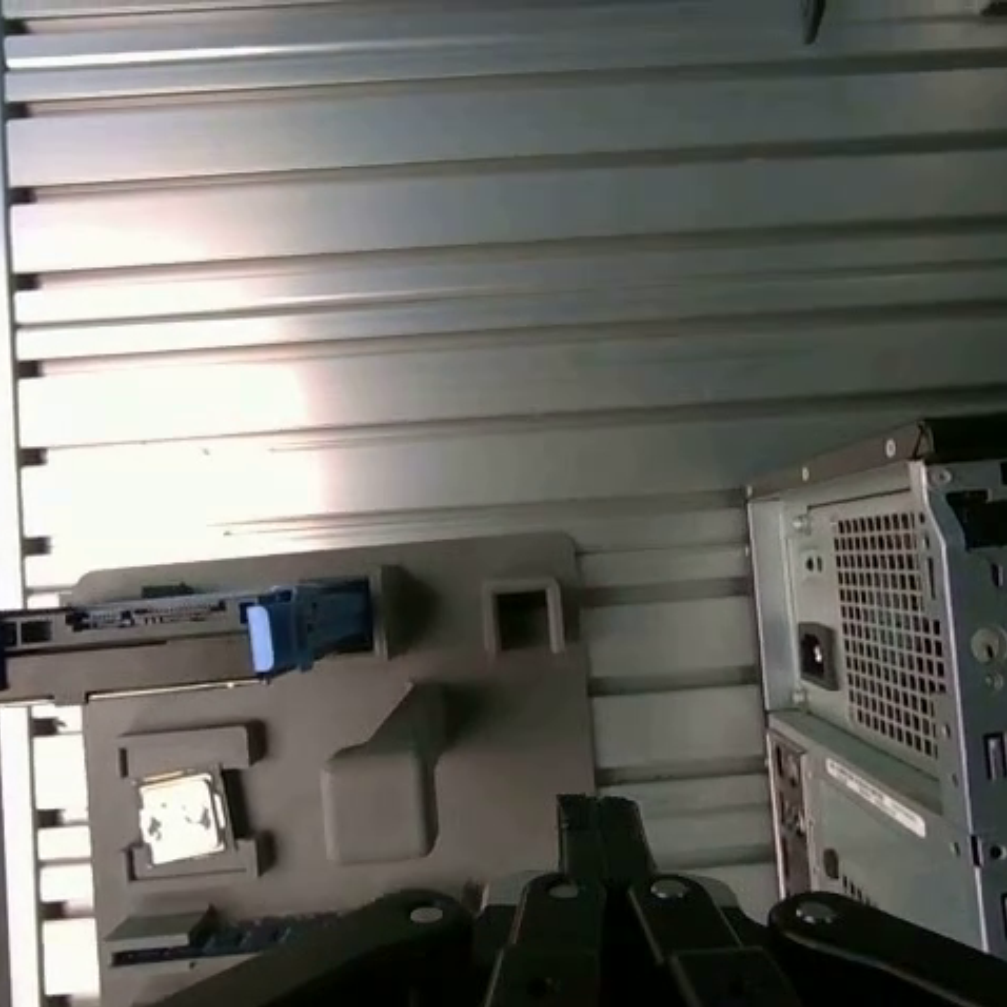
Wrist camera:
**Compared to 2 centimeters, is the square chip wider?**
yes

**Compute the norm of the vector from the disk at [144, 628] to the square chip at [180, 816]. (in cm)**
about 16.7 centimeters

